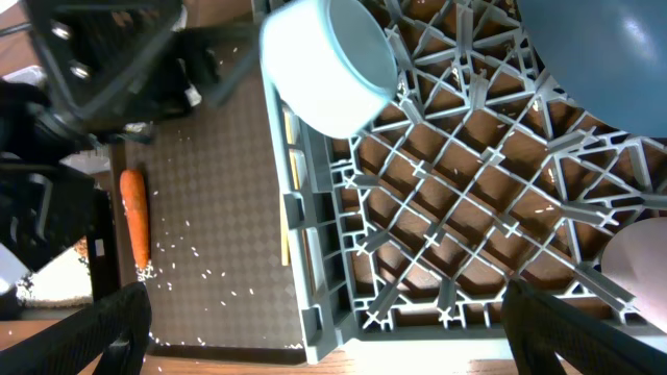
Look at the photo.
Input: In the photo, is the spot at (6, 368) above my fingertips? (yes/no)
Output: no
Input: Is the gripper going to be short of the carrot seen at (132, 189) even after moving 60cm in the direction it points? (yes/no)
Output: no
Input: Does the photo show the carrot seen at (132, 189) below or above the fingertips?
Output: above
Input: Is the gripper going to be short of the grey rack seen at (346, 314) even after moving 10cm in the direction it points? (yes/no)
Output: yes
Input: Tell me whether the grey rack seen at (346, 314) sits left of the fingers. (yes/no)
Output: no
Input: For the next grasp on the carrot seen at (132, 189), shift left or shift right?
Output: left
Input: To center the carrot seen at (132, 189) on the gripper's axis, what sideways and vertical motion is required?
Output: 26.5cm to the left, then 11.8cm down
